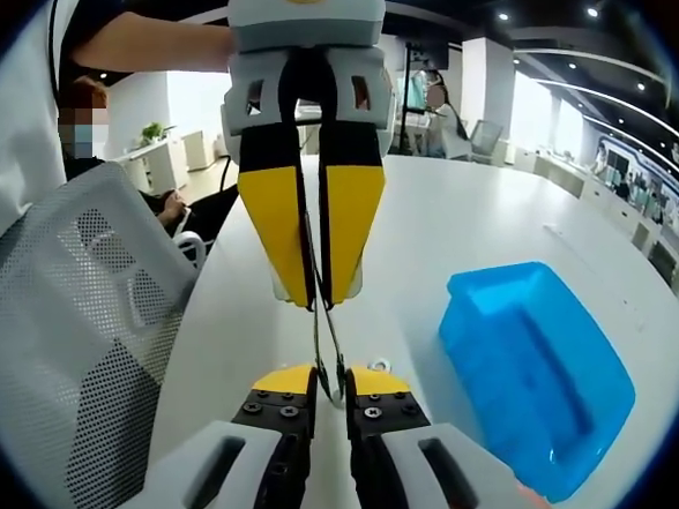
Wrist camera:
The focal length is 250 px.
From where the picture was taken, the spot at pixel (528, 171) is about 2.19 m away.
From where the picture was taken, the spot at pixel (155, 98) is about 2.70 m away.
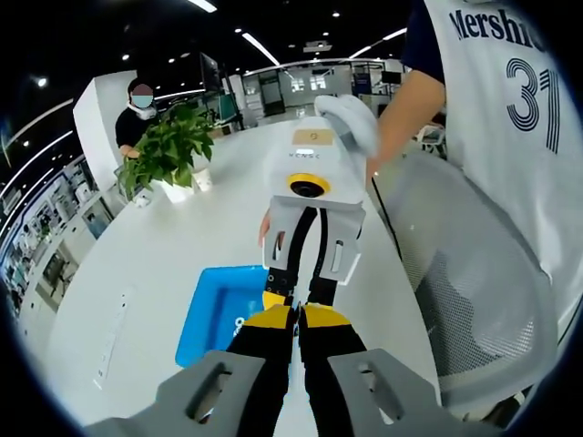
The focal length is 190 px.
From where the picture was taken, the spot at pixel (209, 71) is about 1.17 m away.
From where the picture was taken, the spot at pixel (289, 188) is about 0.13 m away.
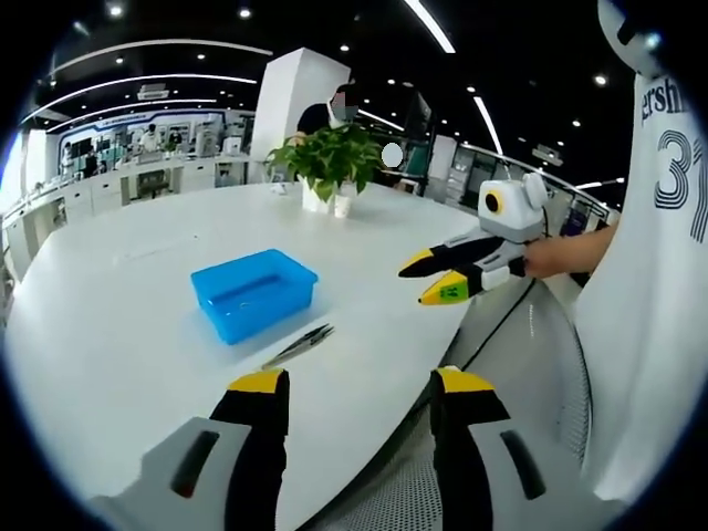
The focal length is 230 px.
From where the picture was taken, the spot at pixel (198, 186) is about 2.12 m away.
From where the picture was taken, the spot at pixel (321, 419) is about 0.20 m away.
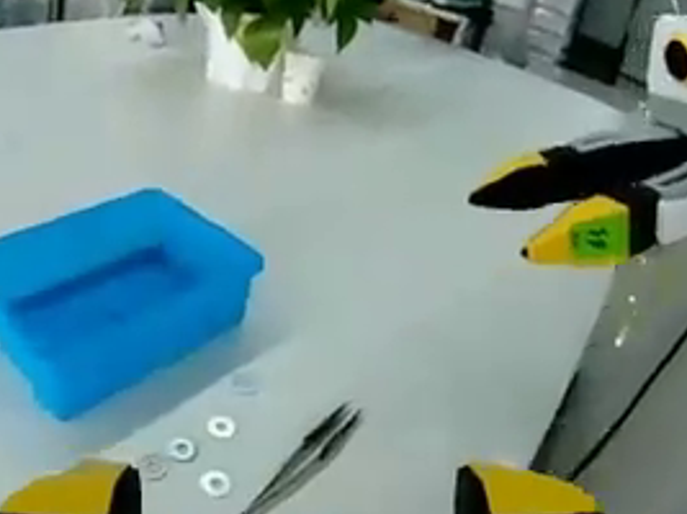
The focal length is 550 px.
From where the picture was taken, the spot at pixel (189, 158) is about 0.57 m away.
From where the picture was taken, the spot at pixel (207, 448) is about 0.28 m away.
